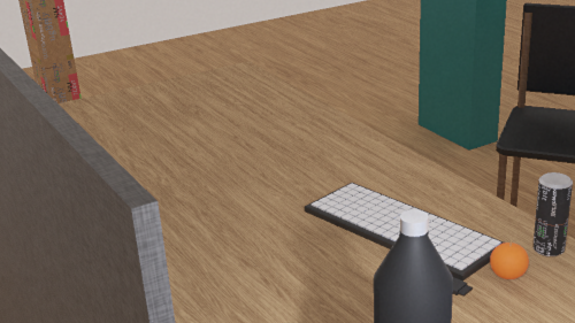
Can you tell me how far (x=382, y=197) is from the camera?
5.136 ft

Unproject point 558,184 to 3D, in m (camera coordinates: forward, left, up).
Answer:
(1.320, -0.429, -0.036)

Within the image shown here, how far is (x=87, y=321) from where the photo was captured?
867 millimetres

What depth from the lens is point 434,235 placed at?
1.430 meters

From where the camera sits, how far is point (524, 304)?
1260mm

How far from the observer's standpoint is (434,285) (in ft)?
2.916

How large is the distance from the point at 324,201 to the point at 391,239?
18.1 centimetres

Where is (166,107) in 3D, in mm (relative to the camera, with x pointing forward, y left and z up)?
(2086, 292, 130)

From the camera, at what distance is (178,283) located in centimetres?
137.2

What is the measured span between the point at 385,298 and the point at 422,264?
55mm

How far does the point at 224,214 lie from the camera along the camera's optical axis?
157.5 centimetres

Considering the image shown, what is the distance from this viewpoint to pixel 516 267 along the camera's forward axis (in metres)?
1.292

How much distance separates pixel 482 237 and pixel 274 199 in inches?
16.26
